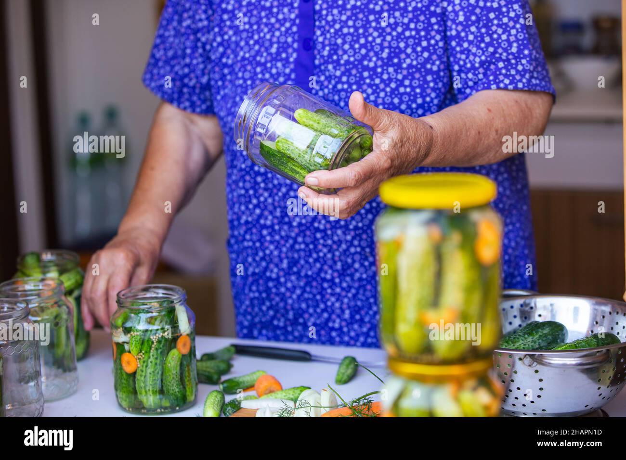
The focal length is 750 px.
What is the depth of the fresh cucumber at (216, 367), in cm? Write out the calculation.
Opposite edges: (196, 366), (231, 368)
Physical size ~ 5.8 cm
Apparent size = sqrt((231 - 196)**2 + (368 - 366)**2) = 35 px
Depth = focal length * physical size / apparent size = 750 * 5.8 / 35 = 124.3 cm
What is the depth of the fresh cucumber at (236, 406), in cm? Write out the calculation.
Opposite edges: (223, 415), (254, 395)
Physical size ~ 5.3 cm
Apparent size = sqrt((254 - 223)**2 + (415 - 395)**2) = 37 px
Depth = focal length * physical size / apparent size = 750 * 5.3 / 37 = 107.4 cm
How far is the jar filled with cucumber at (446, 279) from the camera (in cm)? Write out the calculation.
Opposite edges: (439, 172), (439, 364)
Physical size ~ 15.8 cm
Apparent size = 364 - 172 = 192 px
Depth = focal length * physical size / apparent size = 750 * 15.8 / 192 = 61.7 cm
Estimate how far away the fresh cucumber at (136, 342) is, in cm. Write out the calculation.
Opposite edges: (137, 332), (133, 355)
Physical size ~ 3.3 cm
Apparent size = sqrt((137 - 133)**2 + (355 - 332)**2) = 23 px
Depth = focal length * physical size / apparent size = 750 * 3.3 / 23 = 107.6 cm
